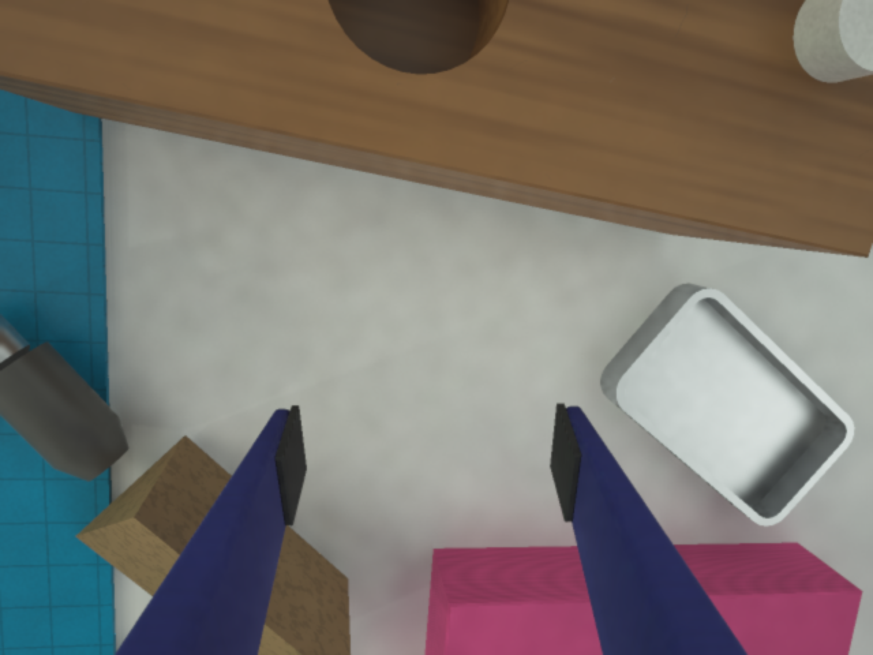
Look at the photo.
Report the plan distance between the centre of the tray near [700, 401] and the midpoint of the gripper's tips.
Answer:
Approximately 9.1 centimeters.
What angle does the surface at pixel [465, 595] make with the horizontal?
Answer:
Approximately 90 degrees.
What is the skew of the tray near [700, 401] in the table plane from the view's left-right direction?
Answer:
Approximately 40 degrees.
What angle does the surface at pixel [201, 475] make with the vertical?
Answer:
Approximately 0 degrees.
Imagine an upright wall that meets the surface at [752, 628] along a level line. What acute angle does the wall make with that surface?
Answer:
Approximately 90 degrees.
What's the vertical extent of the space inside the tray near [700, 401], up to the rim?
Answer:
Approximately 0.8 centimeters.
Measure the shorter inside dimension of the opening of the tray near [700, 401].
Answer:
Approximately 3.5 centimeters.
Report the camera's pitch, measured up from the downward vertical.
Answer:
Approximately 15 degrees.
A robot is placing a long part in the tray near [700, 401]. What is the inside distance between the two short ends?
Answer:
Approximately 6.4 centimeters.
